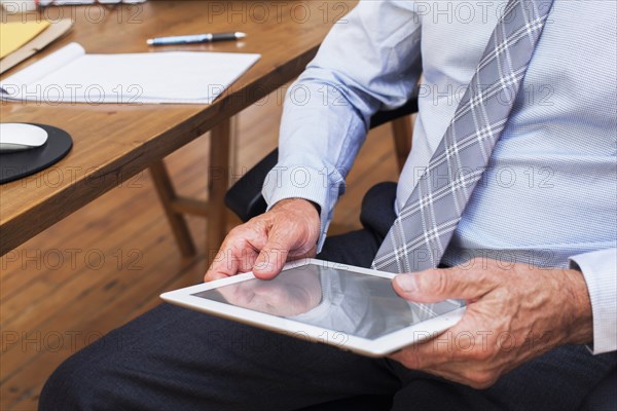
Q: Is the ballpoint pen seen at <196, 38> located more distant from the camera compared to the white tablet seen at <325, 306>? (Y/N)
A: Y
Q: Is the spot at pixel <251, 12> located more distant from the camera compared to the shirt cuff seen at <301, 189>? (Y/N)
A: Y
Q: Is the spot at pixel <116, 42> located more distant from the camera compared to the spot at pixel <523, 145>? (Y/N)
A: Y
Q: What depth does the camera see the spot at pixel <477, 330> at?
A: 3.2 feet
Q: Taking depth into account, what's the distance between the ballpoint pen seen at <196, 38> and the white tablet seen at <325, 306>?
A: 1.9 feet
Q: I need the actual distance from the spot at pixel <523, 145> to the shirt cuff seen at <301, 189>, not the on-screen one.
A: 0.8 feet
